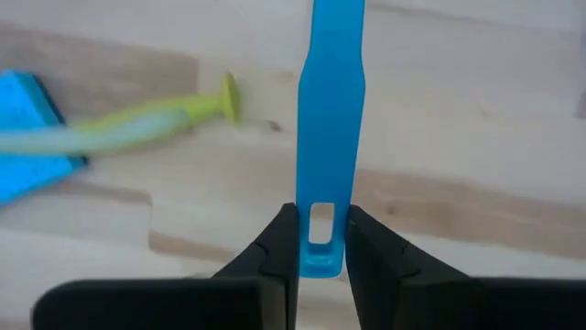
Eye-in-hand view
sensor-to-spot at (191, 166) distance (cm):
24
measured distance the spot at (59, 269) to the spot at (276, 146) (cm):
25
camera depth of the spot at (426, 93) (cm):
21
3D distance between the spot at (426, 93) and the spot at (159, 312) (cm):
22
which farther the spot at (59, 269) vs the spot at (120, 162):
spot at (59, 269)
